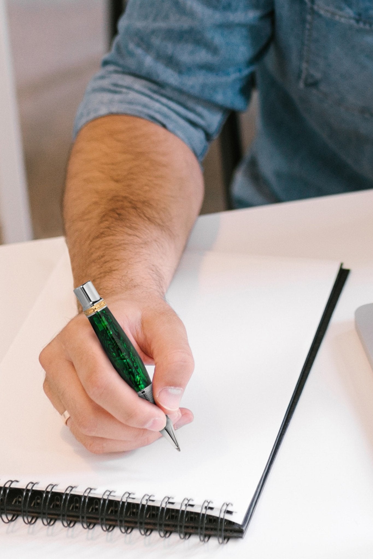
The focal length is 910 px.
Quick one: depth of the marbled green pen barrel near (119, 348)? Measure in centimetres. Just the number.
56.3
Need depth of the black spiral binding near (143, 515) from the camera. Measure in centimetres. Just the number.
53.8
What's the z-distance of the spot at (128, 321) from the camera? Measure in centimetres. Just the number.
60.4
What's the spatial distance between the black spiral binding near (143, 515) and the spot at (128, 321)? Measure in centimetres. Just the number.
13.0
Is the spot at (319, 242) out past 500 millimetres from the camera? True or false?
true
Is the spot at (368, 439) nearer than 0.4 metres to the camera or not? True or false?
false
